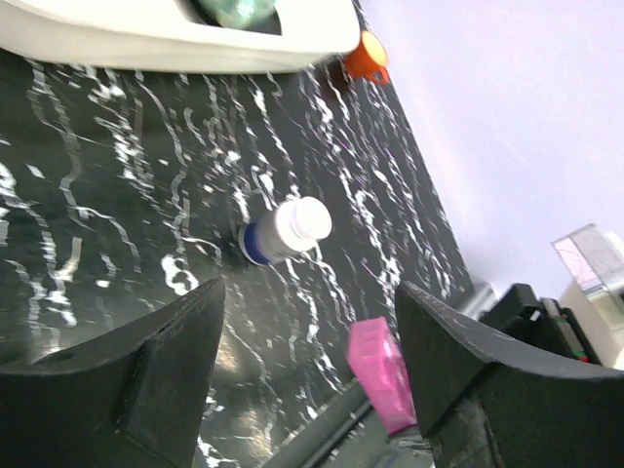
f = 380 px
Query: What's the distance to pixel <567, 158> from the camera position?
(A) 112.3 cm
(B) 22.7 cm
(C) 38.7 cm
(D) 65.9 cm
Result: D
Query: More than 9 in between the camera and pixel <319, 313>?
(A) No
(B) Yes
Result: B
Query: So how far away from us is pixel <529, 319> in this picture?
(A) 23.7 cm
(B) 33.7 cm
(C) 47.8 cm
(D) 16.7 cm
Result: A
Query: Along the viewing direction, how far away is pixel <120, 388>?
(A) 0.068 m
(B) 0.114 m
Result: A
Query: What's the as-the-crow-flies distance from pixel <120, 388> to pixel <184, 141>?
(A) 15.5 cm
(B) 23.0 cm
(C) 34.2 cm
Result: C
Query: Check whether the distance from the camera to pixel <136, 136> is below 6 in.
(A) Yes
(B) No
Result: B
